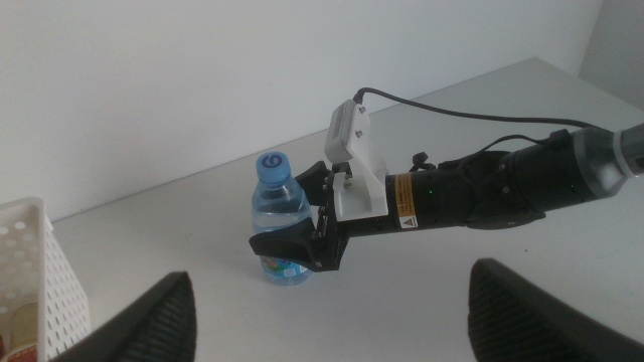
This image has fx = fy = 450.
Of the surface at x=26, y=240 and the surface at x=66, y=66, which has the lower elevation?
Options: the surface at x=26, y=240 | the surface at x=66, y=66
the surface at x=26, y=240
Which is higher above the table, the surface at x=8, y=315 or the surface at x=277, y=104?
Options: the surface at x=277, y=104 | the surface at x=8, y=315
the surface at x=277, y=104
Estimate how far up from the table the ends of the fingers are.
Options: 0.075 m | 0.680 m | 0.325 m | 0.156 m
0.325 m
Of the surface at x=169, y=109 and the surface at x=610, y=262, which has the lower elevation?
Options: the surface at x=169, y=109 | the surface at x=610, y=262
the surface at x=610, y=262
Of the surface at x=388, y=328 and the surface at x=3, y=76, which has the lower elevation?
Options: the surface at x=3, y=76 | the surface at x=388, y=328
the surface at x=388, y=328
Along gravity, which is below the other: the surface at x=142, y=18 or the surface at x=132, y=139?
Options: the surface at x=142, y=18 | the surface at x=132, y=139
the surface at x=132, y=139
